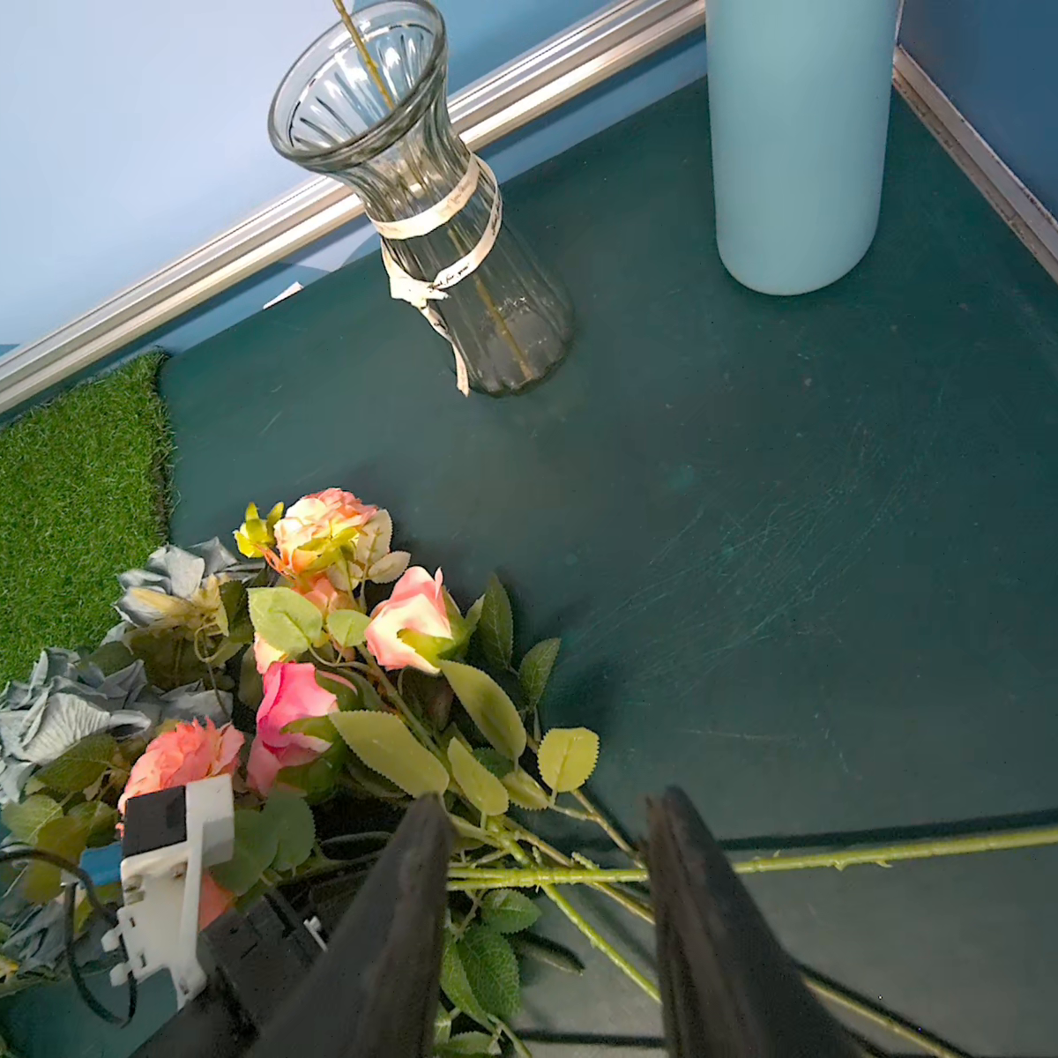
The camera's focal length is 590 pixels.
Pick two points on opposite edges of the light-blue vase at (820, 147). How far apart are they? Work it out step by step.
Real size ≈ 9.1 cm
Edge pixels: (712, 147), (883, 147)
Size in the image = 883 - 712 = 171 px
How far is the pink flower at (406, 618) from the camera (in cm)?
36.4
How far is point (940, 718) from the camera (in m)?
0.294
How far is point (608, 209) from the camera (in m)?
0.492
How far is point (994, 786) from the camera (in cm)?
27.7
